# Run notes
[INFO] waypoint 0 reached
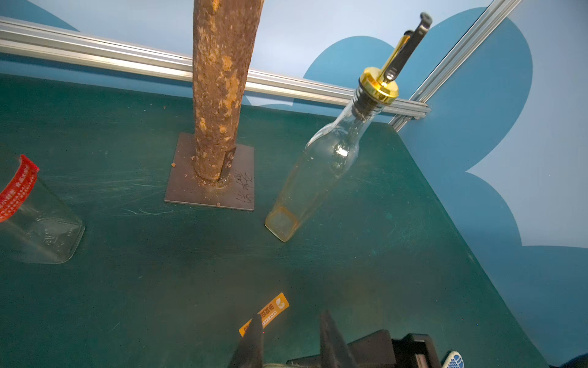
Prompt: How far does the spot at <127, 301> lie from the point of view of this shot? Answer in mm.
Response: 247 mm

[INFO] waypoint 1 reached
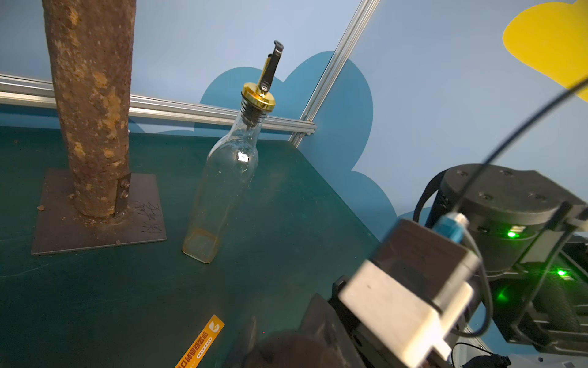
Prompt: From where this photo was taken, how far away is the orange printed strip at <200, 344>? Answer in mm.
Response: 267 mm

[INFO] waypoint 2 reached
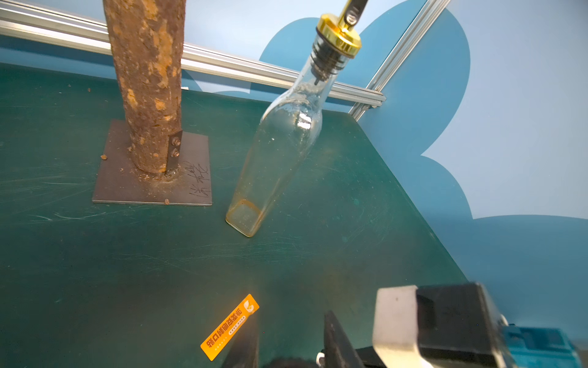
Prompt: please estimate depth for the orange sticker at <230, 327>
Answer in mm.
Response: 251 mm

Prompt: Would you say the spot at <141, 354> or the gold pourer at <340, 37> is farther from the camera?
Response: the spot at <141, 354>

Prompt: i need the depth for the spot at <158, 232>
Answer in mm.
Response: 267 mm

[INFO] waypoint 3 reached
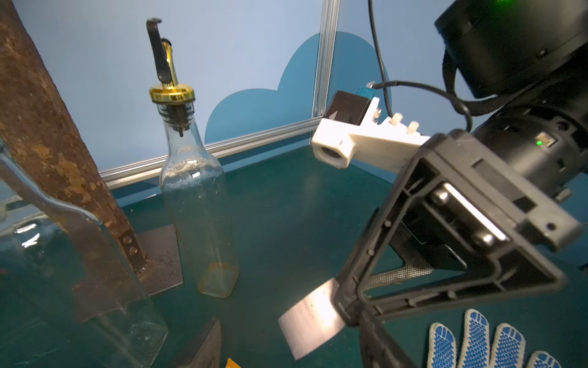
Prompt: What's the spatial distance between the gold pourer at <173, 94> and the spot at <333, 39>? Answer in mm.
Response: 610 mm

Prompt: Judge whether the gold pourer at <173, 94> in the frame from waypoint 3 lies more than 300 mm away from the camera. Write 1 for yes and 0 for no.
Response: 0

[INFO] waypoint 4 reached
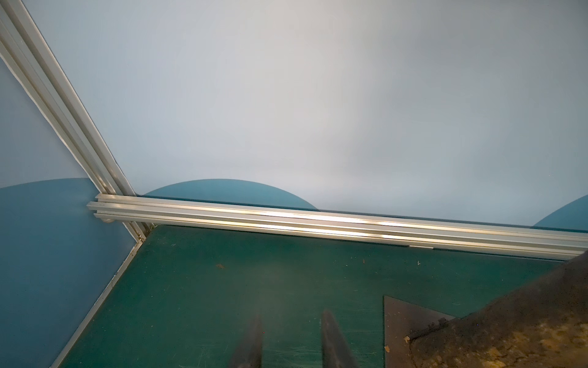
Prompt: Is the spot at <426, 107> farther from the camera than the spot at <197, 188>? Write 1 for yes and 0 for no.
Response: 0

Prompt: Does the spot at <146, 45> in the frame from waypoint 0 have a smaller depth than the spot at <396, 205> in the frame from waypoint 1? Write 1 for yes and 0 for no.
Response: 1

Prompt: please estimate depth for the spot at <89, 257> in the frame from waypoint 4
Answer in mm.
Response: 354 mm

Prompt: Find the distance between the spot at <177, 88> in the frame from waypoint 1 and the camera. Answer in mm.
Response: 463 mm

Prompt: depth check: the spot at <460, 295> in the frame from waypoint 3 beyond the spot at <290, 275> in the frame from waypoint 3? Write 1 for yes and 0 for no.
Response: 0

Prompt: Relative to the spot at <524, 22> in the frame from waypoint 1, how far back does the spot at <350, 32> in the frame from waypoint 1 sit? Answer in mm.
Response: 195 mm

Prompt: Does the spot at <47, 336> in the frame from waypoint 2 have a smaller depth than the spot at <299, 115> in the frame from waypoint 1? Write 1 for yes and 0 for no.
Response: 1

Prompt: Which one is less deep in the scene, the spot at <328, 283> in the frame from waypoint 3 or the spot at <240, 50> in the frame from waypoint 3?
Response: the spot at <328, 283> in the frame from waypoint 3

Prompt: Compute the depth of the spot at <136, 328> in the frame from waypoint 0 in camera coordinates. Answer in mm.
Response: 240 mm

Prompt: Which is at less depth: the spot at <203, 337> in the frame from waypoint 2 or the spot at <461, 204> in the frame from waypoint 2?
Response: the spot at <203, 337> in the frame from waypoint 2

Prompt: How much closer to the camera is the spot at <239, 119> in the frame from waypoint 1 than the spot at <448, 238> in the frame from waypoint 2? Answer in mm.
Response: 361 mm

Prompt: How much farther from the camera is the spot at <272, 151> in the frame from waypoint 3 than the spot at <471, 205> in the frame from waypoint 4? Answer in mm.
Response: 310 mm

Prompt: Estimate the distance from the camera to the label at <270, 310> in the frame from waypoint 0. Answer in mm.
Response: 300 mm

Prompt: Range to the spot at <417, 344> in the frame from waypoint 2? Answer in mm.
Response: 84 mm

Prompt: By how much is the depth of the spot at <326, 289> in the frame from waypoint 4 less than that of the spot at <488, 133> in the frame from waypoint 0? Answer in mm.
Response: 170 mm

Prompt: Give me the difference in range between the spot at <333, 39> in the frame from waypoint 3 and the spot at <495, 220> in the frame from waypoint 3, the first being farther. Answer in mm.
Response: 528 mm

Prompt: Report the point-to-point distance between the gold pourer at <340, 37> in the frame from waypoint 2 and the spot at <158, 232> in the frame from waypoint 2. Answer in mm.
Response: 280 mm

